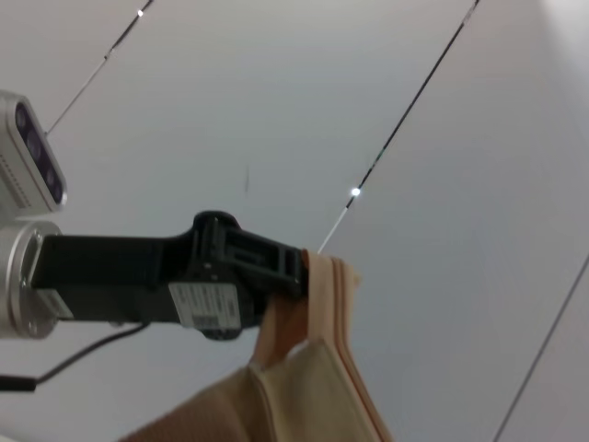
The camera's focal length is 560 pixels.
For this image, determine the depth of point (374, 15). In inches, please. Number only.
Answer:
29.0
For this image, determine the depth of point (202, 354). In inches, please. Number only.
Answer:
24.5
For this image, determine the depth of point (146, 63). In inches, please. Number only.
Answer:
27.4
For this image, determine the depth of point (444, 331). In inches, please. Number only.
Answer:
24.9
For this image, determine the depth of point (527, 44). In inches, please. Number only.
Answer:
28.7
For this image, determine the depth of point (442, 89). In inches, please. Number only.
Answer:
27.9
